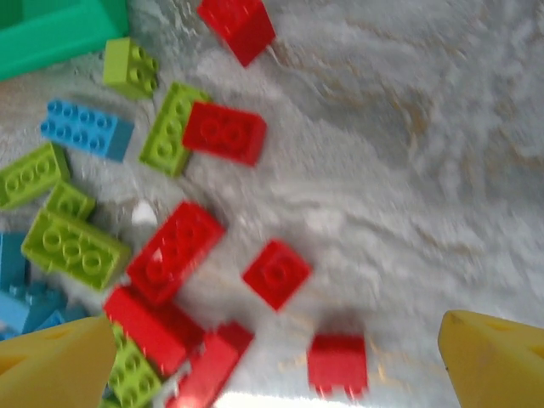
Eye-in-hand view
Question: Could you tell me the side and height adjustment to line the gripper up with the small red brick (centimetres)? A rough figure will do. Answer in JSON. Positive means right and up.
Answer: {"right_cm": 3, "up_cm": -8}

Question: Compute the depth of the small red brick in camera coordinates. [centimetres] A rough figure will do. Answer in JSON.
Answer: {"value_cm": 18}

